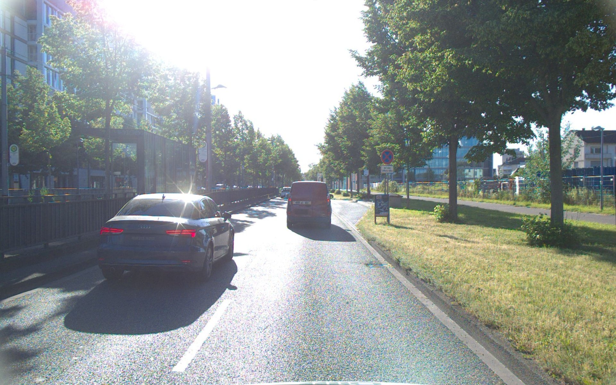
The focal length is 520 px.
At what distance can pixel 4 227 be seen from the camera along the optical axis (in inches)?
328

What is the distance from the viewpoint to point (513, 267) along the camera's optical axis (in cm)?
909

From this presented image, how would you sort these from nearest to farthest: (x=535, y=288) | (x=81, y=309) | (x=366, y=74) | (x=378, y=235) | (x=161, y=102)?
(x=81, y=309) → (x=535, y=288) → (x=378, y=235) → (x=161, y=102) → (x=366, y=74)

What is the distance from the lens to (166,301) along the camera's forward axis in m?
7.11

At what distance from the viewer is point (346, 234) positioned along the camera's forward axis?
17.6 m

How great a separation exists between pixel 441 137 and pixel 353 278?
16.3 m

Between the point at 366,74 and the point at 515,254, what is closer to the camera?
the point at 515,254

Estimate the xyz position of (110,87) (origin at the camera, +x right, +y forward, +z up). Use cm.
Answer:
(-554, 1418, 267)

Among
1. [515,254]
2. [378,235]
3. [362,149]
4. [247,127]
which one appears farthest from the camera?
[362,149]

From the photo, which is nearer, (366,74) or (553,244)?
(553,244)

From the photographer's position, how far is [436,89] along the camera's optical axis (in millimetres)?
15387

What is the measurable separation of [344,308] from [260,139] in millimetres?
47122

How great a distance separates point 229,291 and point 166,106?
16849 millimetres

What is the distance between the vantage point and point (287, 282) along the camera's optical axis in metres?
8.75

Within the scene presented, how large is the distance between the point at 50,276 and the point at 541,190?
120 feet

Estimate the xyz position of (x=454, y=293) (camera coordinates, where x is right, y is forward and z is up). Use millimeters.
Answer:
(1930, 7070, -1353)

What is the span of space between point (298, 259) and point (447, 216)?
1438cm

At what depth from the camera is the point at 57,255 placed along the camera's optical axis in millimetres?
9773

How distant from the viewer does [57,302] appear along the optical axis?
6891mm

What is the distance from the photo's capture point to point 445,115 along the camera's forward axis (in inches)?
788

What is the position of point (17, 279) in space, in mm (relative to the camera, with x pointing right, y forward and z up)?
(-4367, 7646, -1271)

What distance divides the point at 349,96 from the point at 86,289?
157 feet
